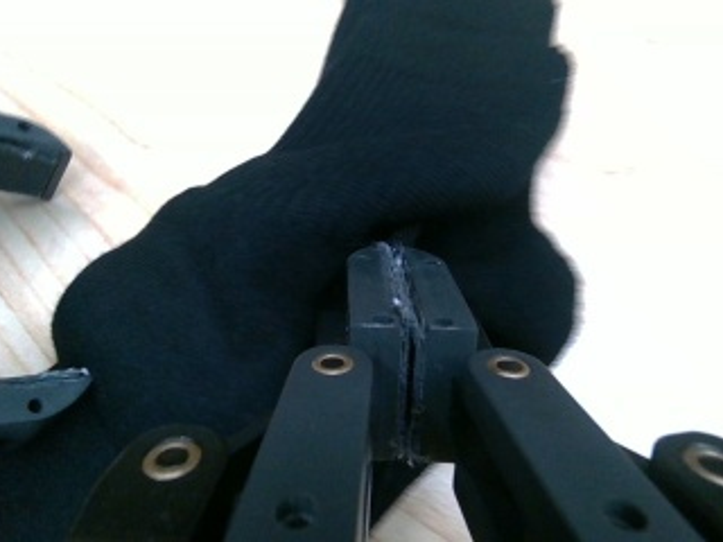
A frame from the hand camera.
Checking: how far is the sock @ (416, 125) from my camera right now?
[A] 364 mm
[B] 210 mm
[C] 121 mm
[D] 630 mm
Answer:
C
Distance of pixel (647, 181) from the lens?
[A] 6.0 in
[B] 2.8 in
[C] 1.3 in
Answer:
A
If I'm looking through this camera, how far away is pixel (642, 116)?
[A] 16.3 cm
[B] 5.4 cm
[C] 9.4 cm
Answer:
A
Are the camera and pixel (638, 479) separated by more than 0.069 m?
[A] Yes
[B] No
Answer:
B
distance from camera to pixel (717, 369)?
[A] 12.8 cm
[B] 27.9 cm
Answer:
A
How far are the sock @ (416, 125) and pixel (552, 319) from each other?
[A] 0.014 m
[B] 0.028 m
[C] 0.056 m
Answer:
C
